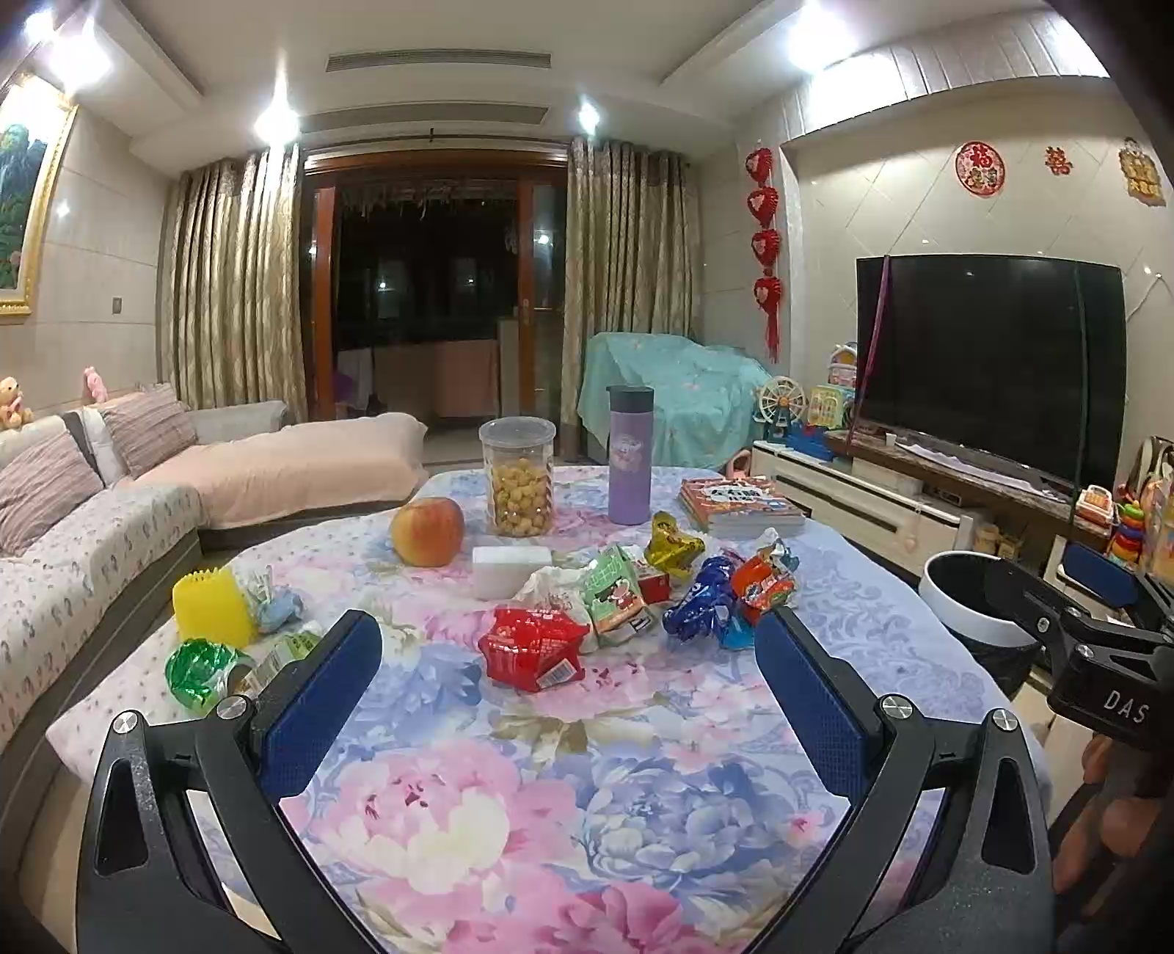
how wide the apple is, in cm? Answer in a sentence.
The physical width of the apple comes out to 8.9 centimeters.
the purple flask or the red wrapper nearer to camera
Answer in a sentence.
Between the purple flask and the red wrapper, the one that comes first in depth is the red wrapper.
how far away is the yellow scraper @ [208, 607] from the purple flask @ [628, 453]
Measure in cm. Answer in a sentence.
The distance separating the purple flask and the yellow scraper is roughly 54.2 centimeters.
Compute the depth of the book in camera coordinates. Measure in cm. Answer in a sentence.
The photo places the book at a depth of 64.8 centimeters.
